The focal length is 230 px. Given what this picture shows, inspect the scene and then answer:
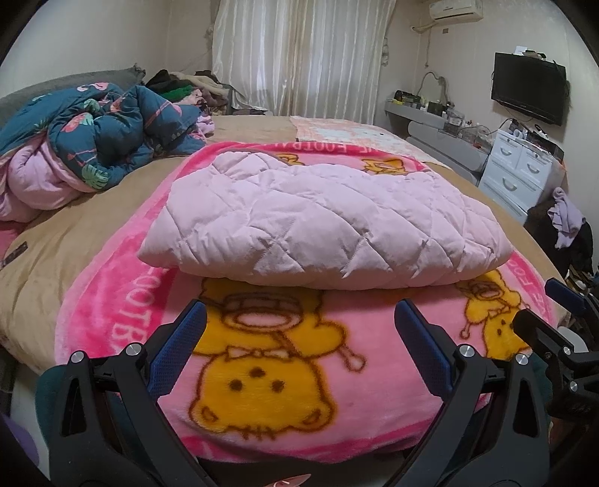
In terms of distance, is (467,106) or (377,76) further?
(377,76)

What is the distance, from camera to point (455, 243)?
0.928 ft

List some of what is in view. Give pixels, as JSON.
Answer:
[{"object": "bed", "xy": [75, 239]}]

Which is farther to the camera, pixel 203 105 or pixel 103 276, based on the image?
pixel 203 105

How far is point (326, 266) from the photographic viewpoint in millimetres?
257

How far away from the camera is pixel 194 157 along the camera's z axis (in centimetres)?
67.3

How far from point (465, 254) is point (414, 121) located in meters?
2.39

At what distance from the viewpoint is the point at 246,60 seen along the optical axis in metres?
2.08

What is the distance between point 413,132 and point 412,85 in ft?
3.49

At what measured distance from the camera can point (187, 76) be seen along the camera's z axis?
5.617 feet

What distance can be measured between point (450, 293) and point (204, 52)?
10.329ft

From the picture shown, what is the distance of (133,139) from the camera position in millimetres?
621

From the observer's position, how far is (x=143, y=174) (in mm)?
637

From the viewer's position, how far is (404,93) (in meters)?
2.39

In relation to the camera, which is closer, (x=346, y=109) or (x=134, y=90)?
(x=134, y=90)

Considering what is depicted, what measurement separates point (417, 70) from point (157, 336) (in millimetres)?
3593

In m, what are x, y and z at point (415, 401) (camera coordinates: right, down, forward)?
(0.136, 0.191, 0.194)

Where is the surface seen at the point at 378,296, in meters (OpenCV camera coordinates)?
(0.112, 0.082, 0.306)
